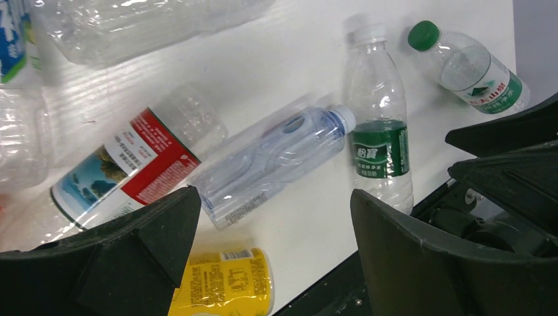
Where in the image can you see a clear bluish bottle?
(276, 158)

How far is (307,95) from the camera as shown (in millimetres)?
322

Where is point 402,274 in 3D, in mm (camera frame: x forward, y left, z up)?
(82, -35, -33)

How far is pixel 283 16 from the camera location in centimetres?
29.1

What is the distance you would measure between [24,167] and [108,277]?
0.561 feet

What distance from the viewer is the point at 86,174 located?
200mm

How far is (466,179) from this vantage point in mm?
224

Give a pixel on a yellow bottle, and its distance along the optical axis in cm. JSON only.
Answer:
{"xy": [228, 284], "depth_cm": 25.7}

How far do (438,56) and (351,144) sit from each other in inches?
5.86

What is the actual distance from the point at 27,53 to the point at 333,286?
40.9 centimetres

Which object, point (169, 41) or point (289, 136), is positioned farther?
point (289, 136)

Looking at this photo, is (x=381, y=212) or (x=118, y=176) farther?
(x=118, y=176)

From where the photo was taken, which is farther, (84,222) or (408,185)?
(408,185)

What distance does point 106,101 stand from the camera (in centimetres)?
24.0

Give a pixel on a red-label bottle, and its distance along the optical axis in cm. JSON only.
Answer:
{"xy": [142, 158], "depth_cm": 20.5}

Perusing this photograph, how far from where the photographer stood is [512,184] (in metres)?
0.210

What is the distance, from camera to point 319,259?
383mm

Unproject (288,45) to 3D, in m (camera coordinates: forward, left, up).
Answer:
(0.299, -0.006, 0.122)

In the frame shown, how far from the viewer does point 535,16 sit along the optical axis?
46.8cm

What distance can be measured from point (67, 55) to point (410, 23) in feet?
1.226
